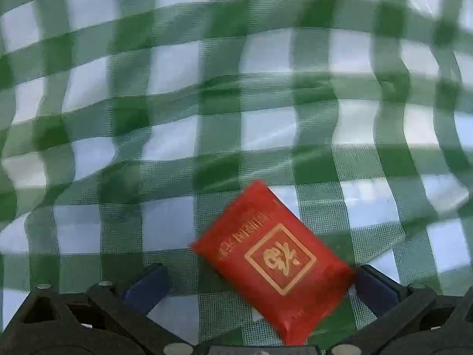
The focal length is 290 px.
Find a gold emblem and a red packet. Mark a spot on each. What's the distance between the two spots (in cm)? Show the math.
Gold emblem: at (279, 257), depth ≈ 13.9 cm
Red packet: at (287, 274), depth ≈ 13.5 cm
Gap in the image plane ≈ 0.9 cm
Depth gap = 13.9 − 13.5 = 0.4 cm
Straight-line distance = √(gap in the image plane² + depth gap²) = √(0.9² + 0.4²) = 1.0 cm
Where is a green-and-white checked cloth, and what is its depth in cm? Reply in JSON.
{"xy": [397, 87], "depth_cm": 17.0}
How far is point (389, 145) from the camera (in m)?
0.17
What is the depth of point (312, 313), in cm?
12.9
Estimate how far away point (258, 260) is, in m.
0.14
